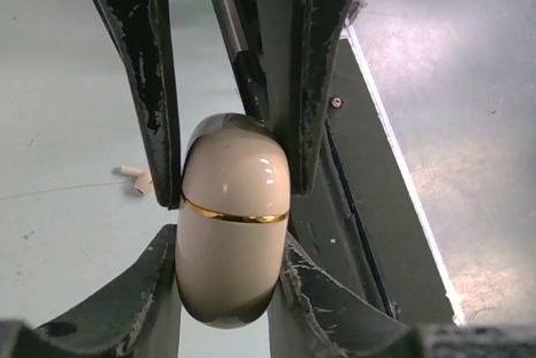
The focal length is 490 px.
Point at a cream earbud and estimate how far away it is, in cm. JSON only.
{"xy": [232, 216], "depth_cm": 9.3}
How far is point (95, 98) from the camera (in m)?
0.388
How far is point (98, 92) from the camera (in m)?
0.391
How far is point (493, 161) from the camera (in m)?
0.479
